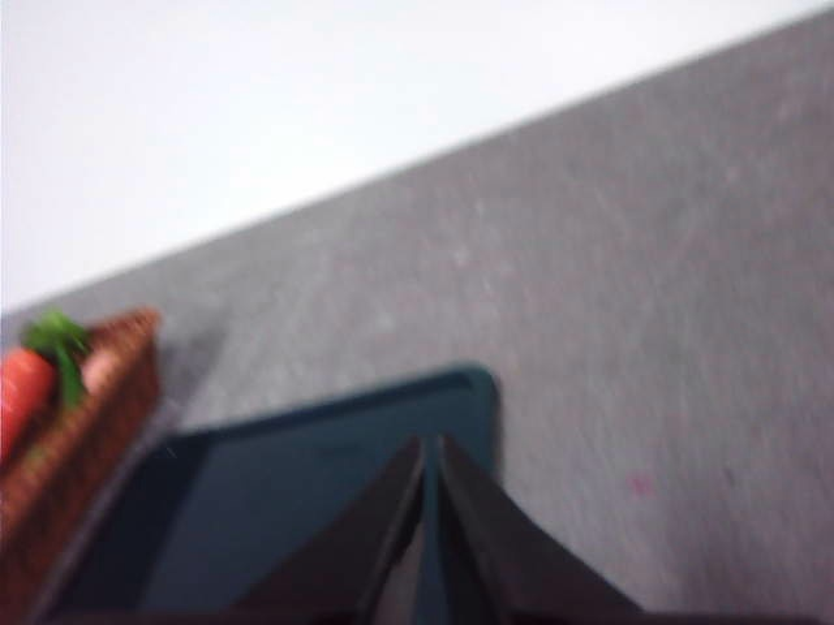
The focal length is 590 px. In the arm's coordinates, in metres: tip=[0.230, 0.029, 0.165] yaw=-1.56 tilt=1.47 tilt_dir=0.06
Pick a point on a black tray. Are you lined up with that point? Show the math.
Black tray: pixel (261, 503)
Where the gripper would land if lowered straight down: below the picture
Error right in the picture ≈ -0.159 m
Error up in the picture ≈ 0.154 m
Picture right, in the arm's axes = (cos(yaw), sin(yaw)) = (cos(-1.56), sin(-1.56)) = (0.011, -1.000)
Picture up, in the arm's axes = (-sin(yaw), cos(yaw)) = (1.000, 0.011)
Move = error right × picture right + error up × picture up = -0.159 × (0.011, -1.000) + 0.154 × (1.000, 0.011) = (0.152, 0.161) m
Target = tip + move = (0.230, 0.029) + (0.152, 0.161) = (0.382, 0.190) m
Length of the move = √(0.152² + 0.161²) = 0.221 m
Lined up (within 0.02 m)? 0.221 ≥ 0.02, so no
